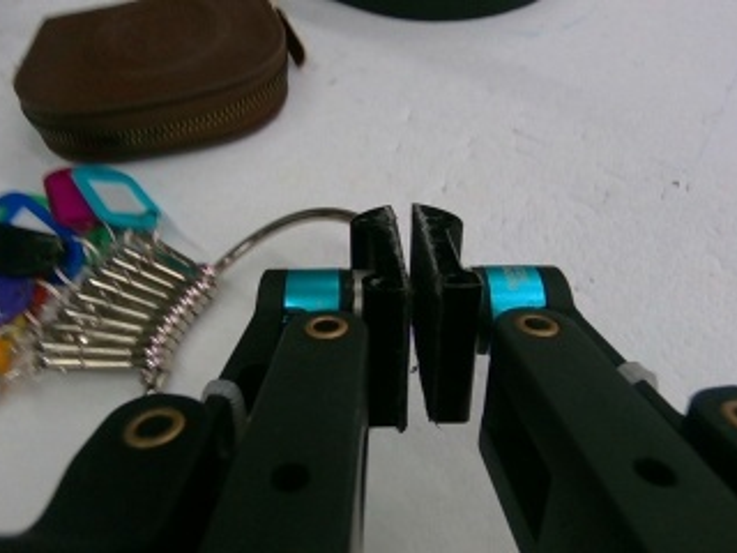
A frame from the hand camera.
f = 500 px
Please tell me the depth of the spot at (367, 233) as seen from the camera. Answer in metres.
0.109 m.
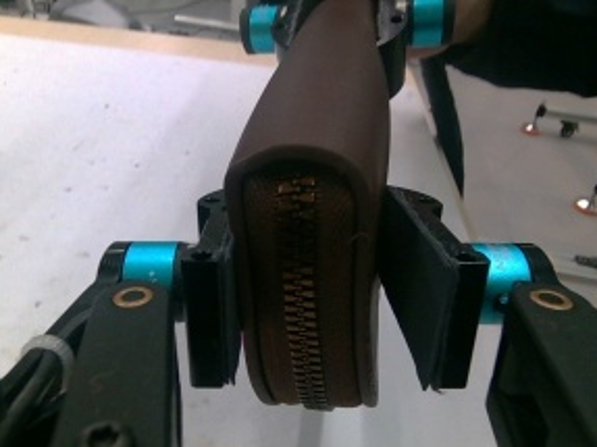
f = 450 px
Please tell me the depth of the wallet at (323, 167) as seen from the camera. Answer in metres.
0.081 m.
